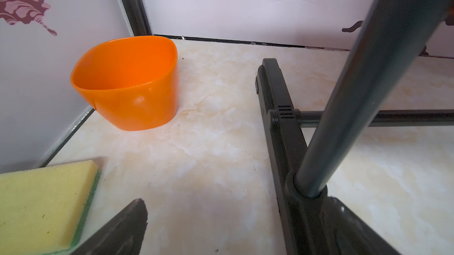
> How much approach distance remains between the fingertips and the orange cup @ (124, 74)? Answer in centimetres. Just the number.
20.2
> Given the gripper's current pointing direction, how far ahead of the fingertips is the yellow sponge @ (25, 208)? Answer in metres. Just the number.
0.040
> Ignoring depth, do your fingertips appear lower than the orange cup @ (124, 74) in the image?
yes
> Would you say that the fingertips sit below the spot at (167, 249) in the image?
no
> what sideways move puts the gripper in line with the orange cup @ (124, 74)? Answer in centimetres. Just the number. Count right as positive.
-15.9
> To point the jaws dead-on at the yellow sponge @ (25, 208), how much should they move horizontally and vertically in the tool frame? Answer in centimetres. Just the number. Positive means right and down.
-17.4, 5.4
